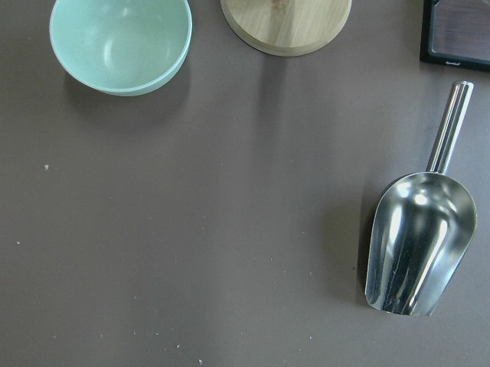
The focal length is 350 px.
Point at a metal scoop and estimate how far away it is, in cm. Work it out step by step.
Pixel: (413, 244)
Endpoints: (392, 183), (476, 216)
Span in the image = sqrt((476 - 392)**2 + (216 - 183)**2) = 90 px
Real span ~ 8.7 cm
Distance from the camera = focal length * real span / span in the image = 350 * 8.7 / 90 = 33.8 cm
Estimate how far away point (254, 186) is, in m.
0.379
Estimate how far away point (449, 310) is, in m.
0.371
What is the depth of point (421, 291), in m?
0.353
